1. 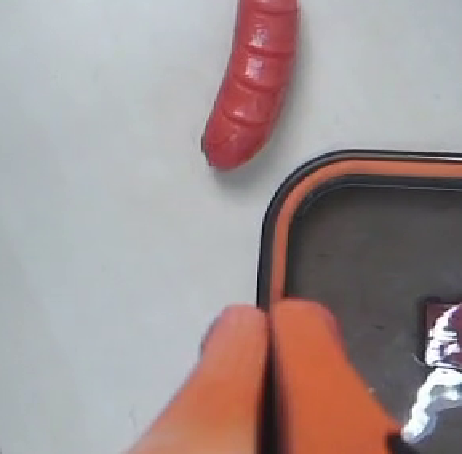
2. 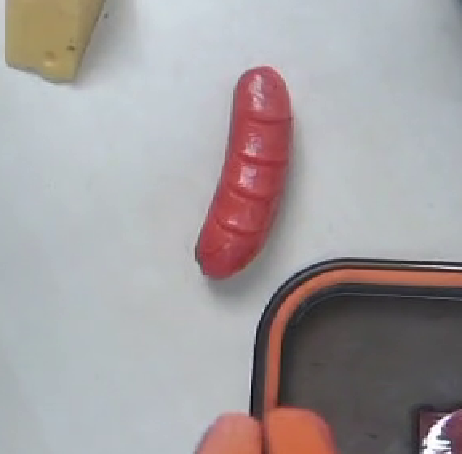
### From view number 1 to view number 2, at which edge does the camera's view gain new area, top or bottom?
Top.

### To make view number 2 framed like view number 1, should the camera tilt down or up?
Down.

